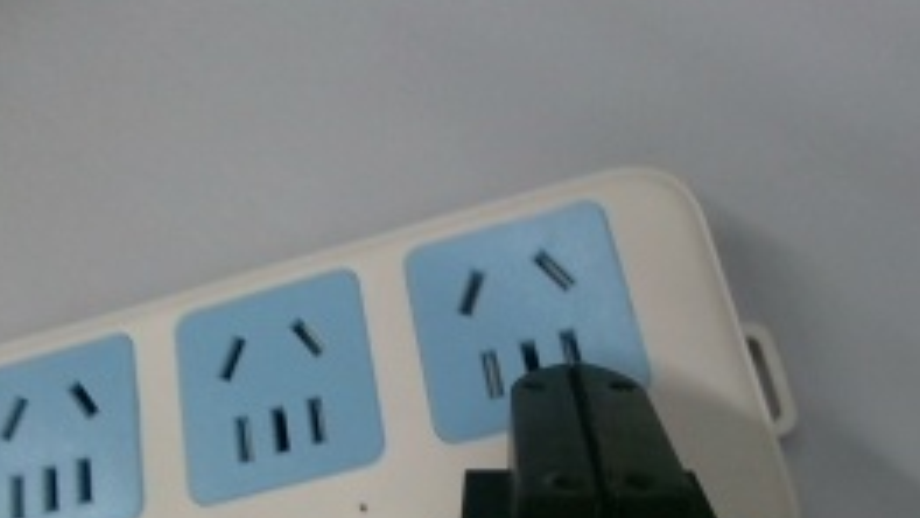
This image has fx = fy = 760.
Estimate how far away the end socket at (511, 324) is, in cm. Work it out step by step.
Real size ≈ 3.3 cm
Edge pixels: (421, 350), (627, 292)
Size in pixels = sqrt((627 - 421)^2 + (350 - 292)^2) = 214 px
Distance = focal length * real size / size in pixels = 760 * 3.3 / 214 = 11.7 cm
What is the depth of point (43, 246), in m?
0.18
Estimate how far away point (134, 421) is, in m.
0.13
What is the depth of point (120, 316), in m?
0.13
